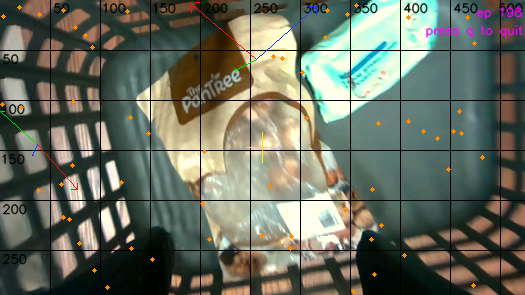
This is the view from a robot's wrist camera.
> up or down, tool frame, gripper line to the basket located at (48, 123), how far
1.1cm up.
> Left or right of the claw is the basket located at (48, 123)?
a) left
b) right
a
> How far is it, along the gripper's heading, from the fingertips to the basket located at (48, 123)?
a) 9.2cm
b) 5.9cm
a
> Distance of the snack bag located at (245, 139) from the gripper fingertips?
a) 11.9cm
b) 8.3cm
a
